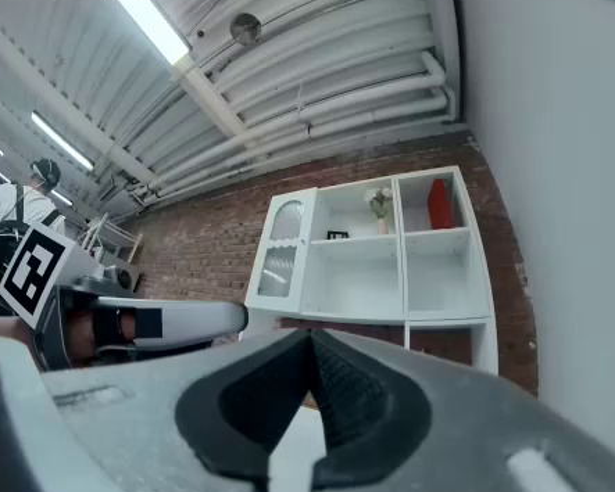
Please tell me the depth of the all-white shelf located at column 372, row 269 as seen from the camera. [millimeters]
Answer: 1052 millimeters
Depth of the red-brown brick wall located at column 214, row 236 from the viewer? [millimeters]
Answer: 1981 millimeters
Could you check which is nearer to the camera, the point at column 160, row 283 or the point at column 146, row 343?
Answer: The point at column 146, row 343
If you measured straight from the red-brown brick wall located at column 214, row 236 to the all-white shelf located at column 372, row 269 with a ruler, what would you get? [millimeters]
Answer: 1574 millimeters
